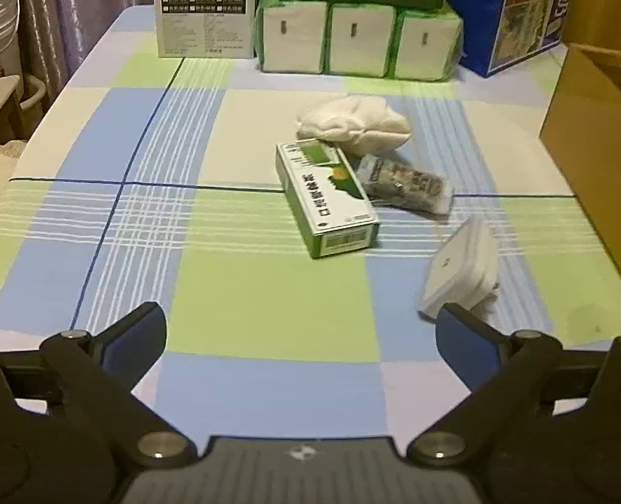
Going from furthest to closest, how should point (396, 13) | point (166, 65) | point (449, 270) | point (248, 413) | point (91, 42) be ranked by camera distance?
1. point (91, 42)
2. point (166, 65)
3. point (396, 13)
4. point (449, 270)
5. point (248, 413)

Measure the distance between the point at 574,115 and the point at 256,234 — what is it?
13.66 inches

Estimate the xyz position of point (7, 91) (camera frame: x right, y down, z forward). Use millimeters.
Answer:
(-884, -441, 1117)

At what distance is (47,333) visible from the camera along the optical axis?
0.306 meters

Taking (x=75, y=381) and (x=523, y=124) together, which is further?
(x=523, y=124)

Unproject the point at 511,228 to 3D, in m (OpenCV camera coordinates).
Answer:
(0.186, -0.018, 0.411)

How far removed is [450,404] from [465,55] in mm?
496

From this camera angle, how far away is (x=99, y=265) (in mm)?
354

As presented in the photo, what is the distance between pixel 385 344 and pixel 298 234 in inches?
4.77

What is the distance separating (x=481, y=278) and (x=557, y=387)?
222mm

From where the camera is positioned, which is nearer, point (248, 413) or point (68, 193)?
point (248, 413)

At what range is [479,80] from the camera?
1.939 ft

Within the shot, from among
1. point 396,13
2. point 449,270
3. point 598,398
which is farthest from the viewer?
point 396,13

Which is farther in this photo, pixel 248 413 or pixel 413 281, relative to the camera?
pixel 413 281

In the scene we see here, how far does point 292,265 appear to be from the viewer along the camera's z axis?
370mm

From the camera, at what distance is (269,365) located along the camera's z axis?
12.24 inches

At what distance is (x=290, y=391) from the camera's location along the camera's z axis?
0.299 m

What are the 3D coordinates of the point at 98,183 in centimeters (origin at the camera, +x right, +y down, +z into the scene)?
(-20.0, -6.1, 41.4)

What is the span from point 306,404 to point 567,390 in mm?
224

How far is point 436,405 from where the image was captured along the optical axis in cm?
29.6

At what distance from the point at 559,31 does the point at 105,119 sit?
0.739 meters

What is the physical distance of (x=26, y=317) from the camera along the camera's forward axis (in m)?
0.312

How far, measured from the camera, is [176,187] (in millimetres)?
419
